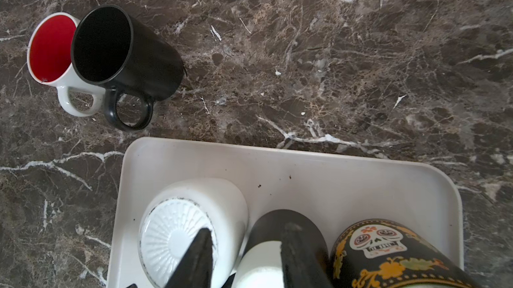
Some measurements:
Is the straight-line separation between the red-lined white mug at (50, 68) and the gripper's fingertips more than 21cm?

Yes

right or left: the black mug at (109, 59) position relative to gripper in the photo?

Left

